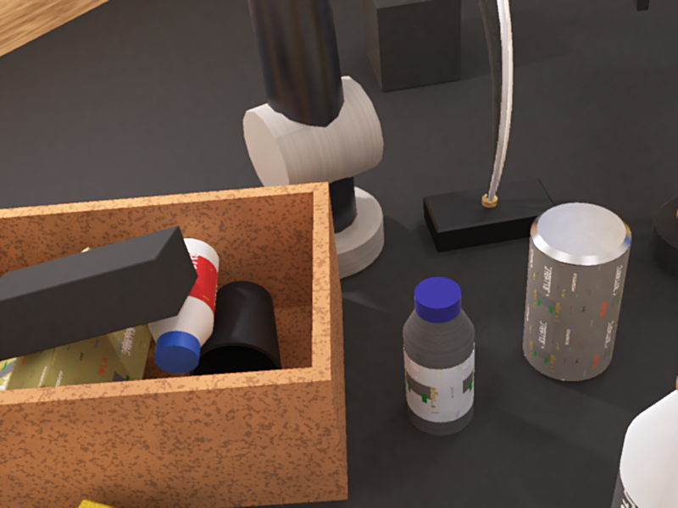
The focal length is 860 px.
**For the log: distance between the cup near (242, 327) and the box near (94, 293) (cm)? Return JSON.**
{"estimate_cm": 11.6}

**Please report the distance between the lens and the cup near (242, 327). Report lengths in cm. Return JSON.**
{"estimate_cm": 61.4}

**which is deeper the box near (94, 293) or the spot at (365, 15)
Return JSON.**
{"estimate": "spot at (365, 15)"}

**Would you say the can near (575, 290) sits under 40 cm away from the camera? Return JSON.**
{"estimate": false}

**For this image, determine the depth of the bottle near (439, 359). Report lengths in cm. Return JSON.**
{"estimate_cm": 55.7}

